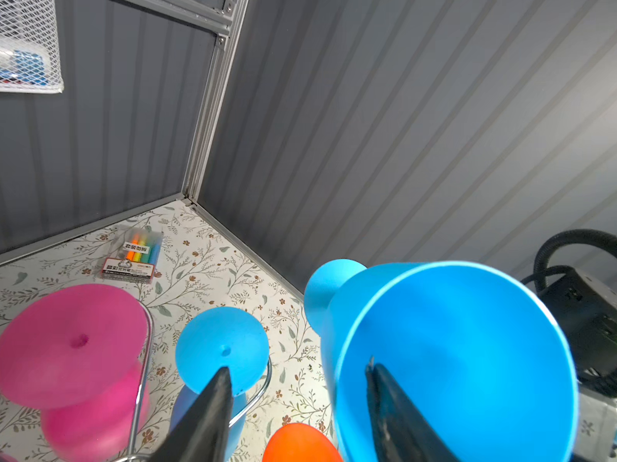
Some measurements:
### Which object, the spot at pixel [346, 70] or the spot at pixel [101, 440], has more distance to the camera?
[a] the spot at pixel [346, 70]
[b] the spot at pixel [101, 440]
[a]

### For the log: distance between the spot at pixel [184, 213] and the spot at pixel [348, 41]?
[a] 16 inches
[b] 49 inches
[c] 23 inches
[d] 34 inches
[c]

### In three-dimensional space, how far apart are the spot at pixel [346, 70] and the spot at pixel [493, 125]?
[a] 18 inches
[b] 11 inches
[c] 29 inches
[b]

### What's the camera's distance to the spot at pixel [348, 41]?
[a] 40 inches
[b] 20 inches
[b]

